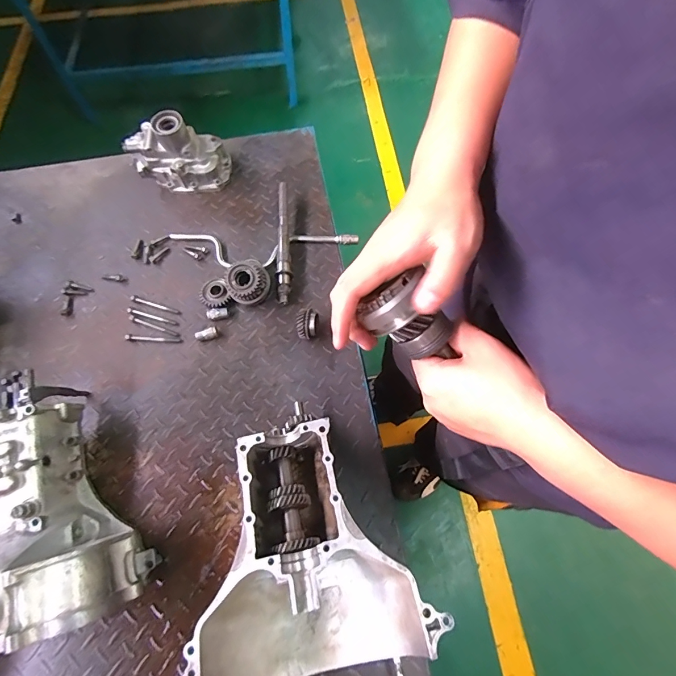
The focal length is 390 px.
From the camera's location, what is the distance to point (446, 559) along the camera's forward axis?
1.194m

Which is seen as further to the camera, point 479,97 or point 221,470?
point 221,470

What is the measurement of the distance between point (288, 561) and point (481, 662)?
38.13 inches

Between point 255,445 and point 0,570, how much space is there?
0.337 m

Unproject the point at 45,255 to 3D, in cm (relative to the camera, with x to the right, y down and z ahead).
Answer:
(-62.1, -17.4, 83.8)

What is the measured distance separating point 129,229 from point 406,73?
1788 mm

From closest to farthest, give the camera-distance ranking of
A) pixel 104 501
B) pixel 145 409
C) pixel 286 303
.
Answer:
pixel 104 501 < pixel 145 409 < pixel 286 303

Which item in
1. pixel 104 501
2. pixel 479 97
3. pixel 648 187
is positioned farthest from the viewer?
pixel 104 501

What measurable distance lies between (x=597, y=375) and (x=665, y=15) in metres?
0.177

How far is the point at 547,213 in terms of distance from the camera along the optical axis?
0.871ft

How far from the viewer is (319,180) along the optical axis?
3.008ft

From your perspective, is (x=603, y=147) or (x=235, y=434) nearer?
(x=603, y=147)

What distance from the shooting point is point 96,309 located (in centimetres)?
78.5

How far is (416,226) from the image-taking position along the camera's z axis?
28.7cm

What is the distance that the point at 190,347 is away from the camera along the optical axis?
74.8cm

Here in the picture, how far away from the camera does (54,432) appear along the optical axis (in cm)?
61.0

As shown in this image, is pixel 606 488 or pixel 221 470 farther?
pixel 221 470

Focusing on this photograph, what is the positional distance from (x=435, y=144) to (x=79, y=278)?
30.59 inches

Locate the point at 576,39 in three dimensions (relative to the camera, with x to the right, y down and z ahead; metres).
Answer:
(0.130, -0.162, 0.214)

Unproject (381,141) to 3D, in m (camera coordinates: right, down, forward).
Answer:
(0.212, -0.961, 1.928)

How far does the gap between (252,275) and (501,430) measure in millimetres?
540

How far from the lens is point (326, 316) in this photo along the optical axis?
75.9cm

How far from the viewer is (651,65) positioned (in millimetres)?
189
